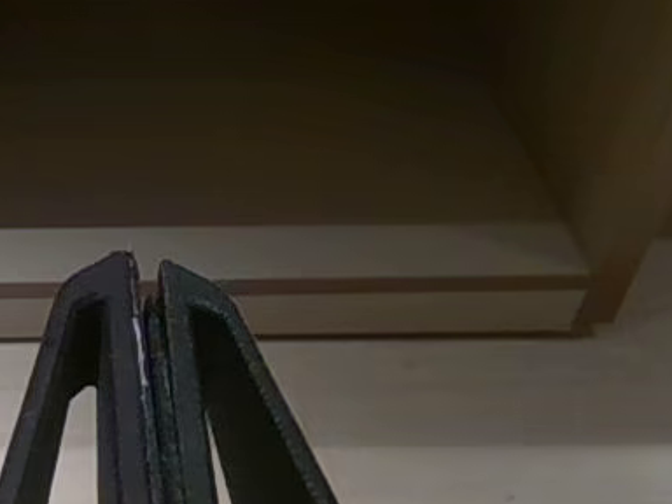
1. What depth does the camera see the spot at [609, 447] at (mm)?
Approximately 1031 mm.
2. The spot at [615, 413] to the spot at [2, 389], how far (mm)?
That's roughly 530 mm.
3. Range to the spot at [310, 142] (mm)?
Roughly 1168 mm.
4. Give me the depth of the spot at [2, 389]. I need it in mm.
947 mm, roughly.
5. How far does the camera sit from the spot at [336, 16] (mm)?
Its depth is about 1355 mm.
6. Tell me the distance from the viewpoint to the spot at [287, 182]. I need it in mm.
Looks like 1114 mm.
7. How far apart, point to point, are the spot at [336, 16] and the spot at [310, 142] (mm)?
They're about 245 mm apart.
